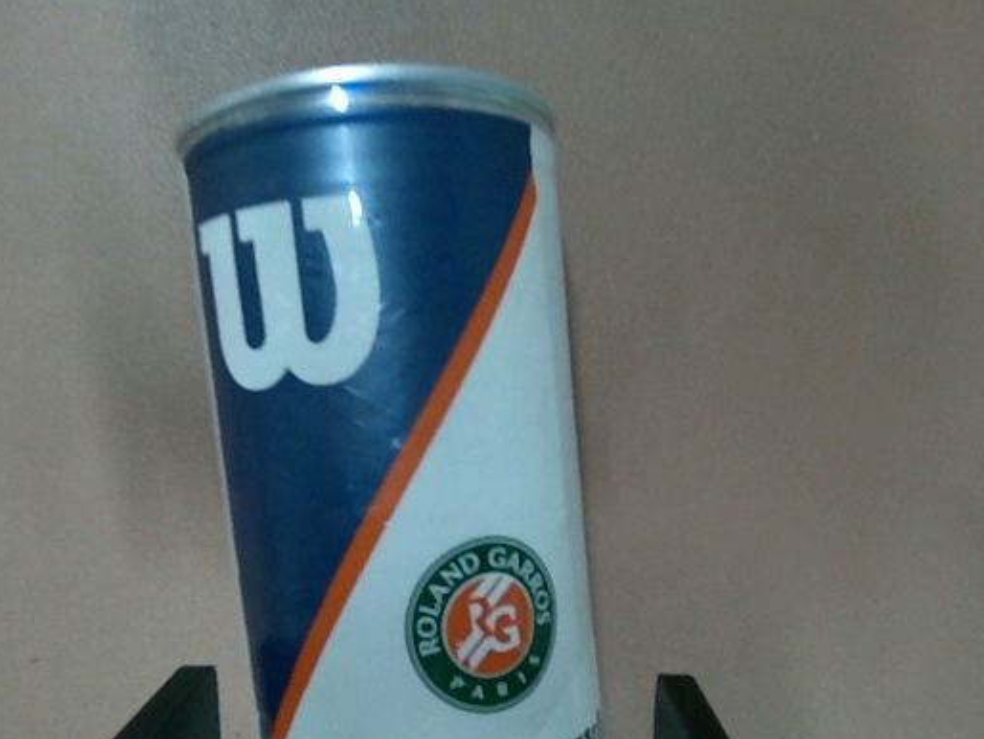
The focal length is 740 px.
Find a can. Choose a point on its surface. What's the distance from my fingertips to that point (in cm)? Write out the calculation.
Where the fingertips would meet: pixel (437, 715), depth ≈ 16.4 cm
Can: pixel (374, 201), depth ≈ 11.8 cm
Ahead = object depth - fingertip depth = 11.8 - 16.4 = -4.6 cm
Right of the fingertips ≈ -0.7 cm
Down from the fingertips ≈ -9.9 cm
Total distance = √(ahead² + right² + down²) = √((-4.6)² + (-0.7)² + (-9.9)²) = 10.9 cm
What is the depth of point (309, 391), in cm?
12.2
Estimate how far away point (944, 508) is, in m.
0.211
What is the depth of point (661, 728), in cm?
14.5
